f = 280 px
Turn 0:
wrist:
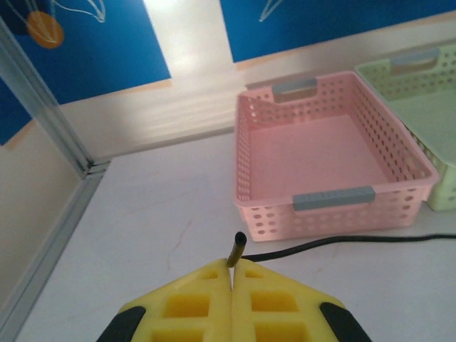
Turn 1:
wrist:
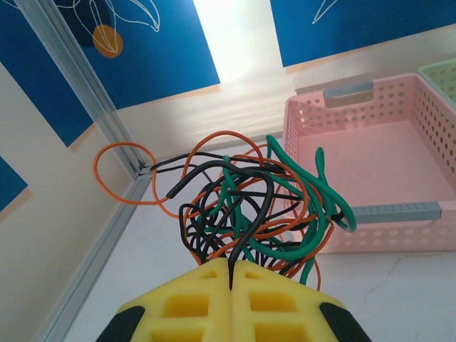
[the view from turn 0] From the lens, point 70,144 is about 612 millimetres away.
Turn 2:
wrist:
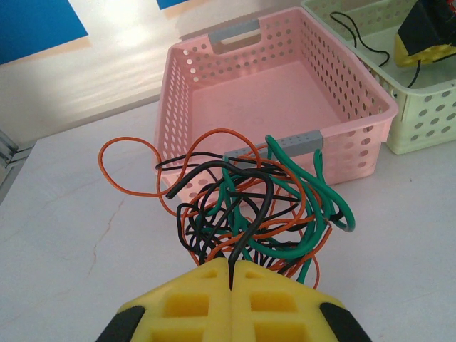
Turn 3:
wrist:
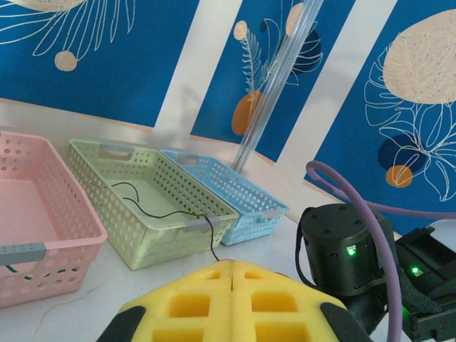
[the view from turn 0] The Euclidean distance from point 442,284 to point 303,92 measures 354 millimetres.
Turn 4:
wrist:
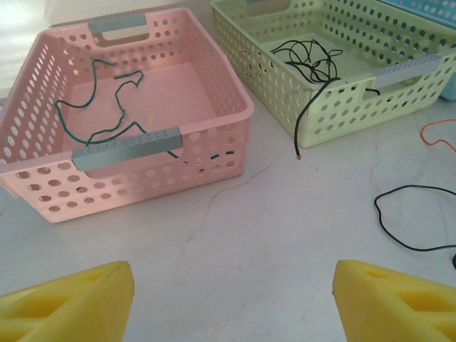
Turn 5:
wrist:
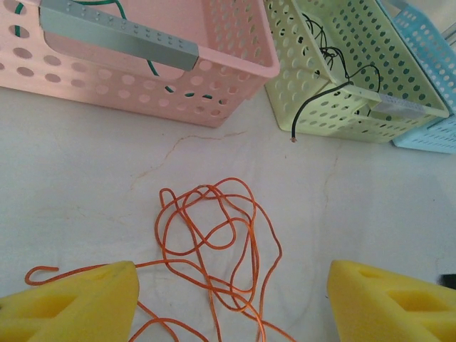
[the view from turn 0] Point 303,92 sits 508 millimetres from the camera.
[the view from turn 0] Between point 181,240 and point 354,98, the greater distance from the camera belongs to point 354,98.
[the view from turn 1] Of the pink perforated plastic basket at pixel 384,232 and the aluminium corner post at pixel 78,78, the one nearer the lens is the pink perforated plastic basket.
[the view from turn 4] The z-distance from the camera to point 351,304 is 82 millimetres.
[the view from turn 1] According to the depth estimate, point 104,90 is 595 millimetres from the camera.
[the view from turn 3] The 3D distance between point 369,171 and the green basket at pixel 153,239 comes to 635 millimetres.
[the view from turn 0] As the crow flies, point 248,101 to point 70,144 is 403 millimetres.
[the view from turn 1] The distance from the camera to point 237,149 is 584 millimetres.
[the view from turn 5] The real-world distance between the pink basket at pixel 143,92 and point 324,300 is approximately 213 millimetres.
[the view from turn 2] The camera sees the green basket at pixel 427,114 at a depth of 244 millimetres.
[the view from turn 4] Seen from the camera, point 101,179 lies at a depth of 230 millimetres.
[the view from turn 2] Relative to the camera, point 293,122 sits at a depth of 359 millimetres.
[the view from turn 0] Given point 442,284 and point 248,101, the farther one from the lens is point 248,101.
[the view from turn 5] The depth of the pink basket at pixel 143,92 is 200 millimetres.
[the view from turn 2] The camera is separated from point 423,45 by 302 millimetres.
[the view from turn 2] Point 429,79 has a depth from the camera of 348 millimetres.
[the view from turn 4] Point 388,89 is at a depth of 287 millimetres.
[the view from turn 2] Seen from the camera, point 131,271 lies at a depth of 274 millimetres.
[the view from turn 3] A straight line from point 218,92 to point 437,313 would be 687 millimetres long.
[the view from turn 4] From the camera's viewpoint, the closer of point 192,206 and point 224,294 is point 224,294.
